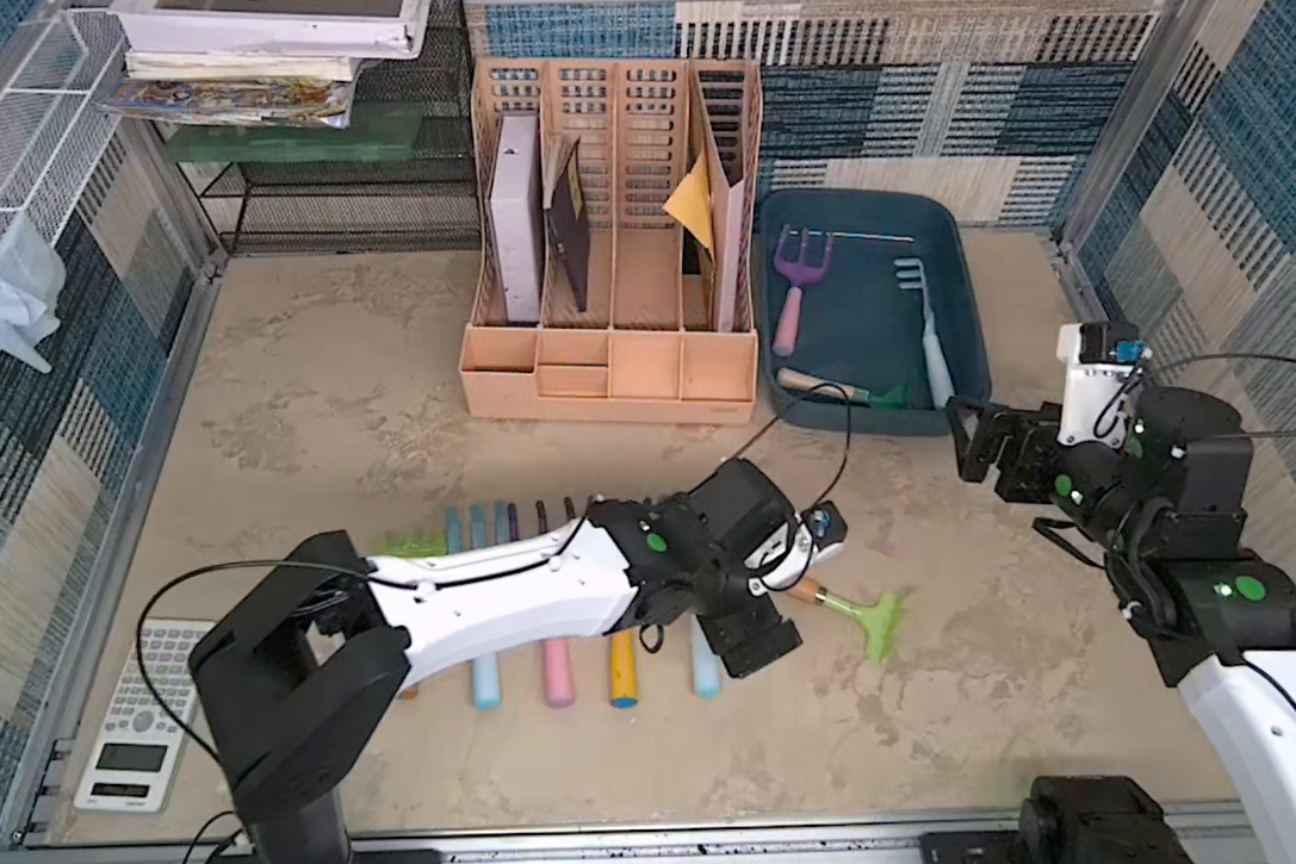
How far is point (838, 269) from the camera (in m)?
1.19
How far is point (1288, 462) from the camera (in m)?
0.90
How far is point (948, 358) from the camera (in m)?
1.07
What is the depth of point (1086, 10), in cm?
102.5
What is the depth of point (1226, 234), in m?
0.97
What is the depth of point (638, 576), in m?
0.59
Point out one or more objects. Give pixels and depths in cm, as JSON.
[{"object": "dark thin book", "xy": [568, 203], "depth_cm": 112.7}, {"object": "white book in organizer", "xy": [515, 193], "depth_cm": 98.8}, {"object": "pink plastic desk organizer", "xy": [656, 350], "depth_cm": 102.5}]
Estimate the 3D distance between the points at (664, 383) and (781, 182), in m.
0.36
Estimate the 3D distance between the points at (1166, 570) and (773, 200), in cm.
73.3
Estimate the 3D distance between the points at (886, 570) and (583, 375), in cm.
38.4
